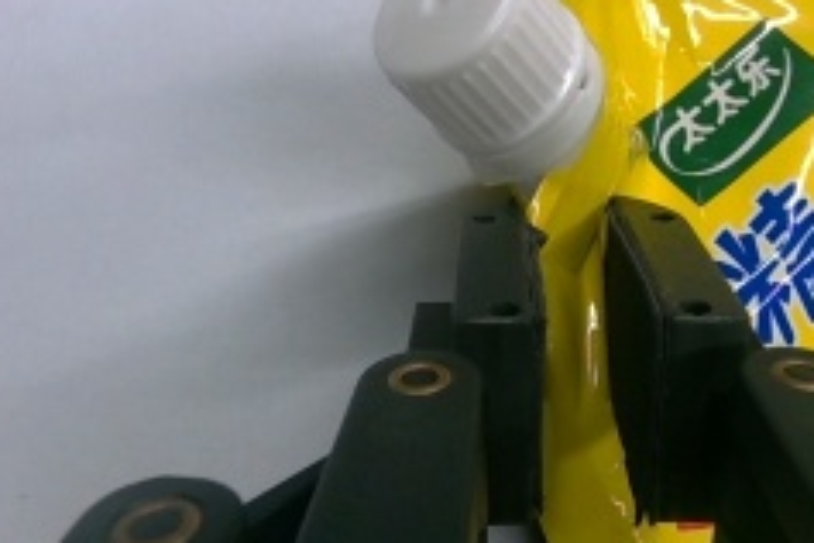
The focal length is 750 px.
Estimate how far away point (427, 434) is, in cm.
6.7
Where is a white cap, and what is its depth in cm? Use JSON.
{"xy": [485, 49], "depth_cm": 8.7}
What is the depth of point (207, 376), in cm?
9.9
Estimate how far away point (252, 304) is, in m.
0.102
